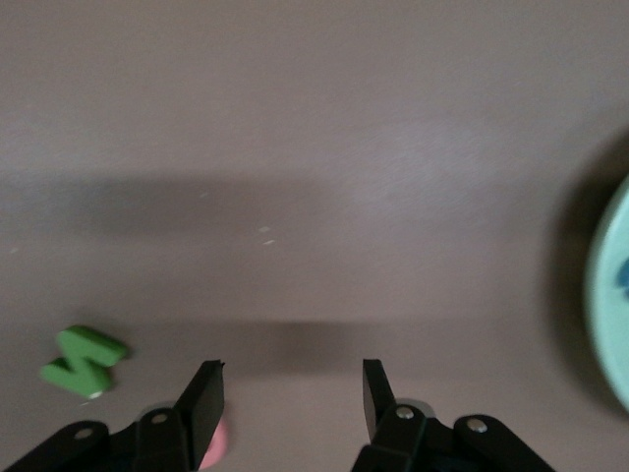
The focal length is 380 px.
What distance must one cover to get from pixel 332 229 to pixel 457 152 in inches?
3.06

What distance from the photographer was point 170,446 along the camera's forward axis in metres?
0.094

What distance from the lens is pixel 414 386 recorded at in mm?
216

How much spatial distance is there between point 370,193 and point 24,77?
18.0cm

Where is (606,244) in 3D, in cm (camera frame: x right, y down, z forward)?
(14.1, 0.3, 18.3)

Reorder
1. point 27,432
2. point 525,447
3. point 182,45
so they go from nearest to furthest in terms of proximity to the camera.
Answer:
point 525,447, point 182,45, point 27,432

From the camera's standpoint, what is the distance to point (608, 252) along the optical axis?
0.607ft

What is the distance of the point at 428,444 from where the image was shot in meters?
0.104

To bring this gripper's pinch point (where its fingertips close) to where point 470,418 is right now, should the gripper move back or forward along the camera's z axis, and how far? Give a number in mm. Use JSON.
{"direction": "back", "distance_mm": 57}

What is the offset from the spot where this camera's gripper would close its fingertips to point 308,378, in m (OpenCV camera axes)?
(0.006, 0.019, 0.048)

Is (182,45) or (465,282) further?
(465,282)

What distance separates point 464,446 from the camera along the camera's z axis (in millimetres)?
100

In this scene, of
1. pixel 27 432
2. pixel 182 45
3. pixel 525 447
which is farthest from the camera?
pixel 27 432

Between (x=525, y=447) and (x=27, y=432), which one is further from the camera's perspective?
(x=27, y=432)

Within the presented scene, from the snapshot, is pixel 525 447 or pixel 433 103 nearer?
pixel 525 447

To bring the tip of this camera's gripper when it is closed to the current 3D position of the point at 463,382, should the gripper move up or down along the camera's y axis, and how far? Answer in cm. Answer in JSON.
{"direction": "down", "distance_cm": 2.3}

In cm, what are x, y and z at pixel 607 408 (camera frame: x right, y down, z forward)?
(17.3, 10.2, 22.5)

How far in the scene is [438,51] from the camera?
19.4 centimetres

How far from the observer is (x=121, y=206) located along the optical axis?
195 millimetres

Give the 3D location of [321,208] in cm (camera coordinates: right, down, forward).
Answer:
(0.3, -1.5, 20.1)

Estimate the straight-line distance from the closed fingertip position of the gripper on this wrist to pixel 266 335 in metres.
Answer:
0.047

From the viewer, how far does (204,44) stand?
0.614 ft

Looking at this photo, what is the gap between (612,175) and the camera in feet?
0.675

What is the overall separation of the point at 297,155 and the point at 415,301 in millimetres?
101

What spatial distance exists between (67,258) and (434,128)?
203 millimetres

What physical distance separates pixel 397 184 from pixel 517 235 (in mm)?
73
